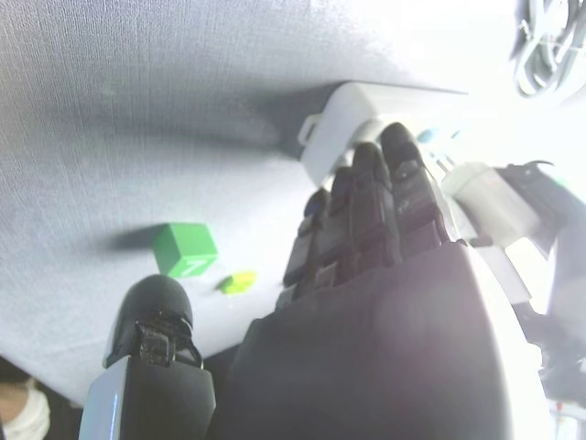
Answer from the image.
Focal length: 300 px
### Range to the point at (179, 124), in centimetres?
16.9 cm from the camera.

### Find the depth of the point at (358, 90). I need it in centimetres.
20.0 cm, roughly.

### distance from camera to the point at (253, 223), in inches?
11.9 in.

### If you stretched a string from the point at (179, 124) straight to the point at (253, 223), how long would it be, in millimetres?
Estimated: 143 mm.

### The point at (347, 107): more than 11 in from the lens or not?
no

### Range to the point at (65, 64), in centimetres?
Roughly 11.9 cm.

